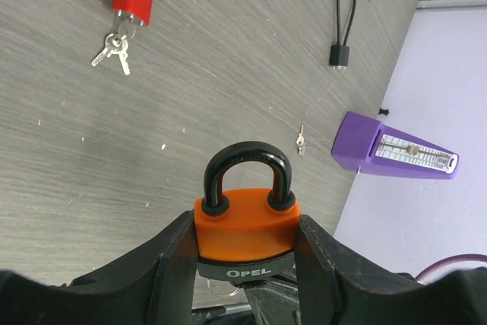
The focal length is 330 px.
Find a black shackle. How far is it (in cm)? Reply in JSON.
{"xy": [256, 151], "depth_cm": 11.2}
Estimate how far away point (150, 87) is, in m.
0.304
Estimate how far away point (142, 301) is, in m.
0.071
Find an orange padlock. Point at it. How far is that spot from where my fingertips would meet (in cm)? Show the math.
Where the fingertips would meet: pixel (243, 223), depth ≈ 14.9 cm
Orange padlock: pixel (247, 218), depth ≈ 13.1 cm
Forward = object depth - fingertip depth = 13.1 - 14.9 = -1.8 cm
Right of the fingertips ≈ 0.2 cm
Down from the fingertips ≈ -0.4 cm
Straight-line distance = √(forward² + right² + down²) = √((-1.8)² + 0.2² + (-0.4)²) = 1.9 cm
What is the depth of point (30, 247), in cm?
26.3
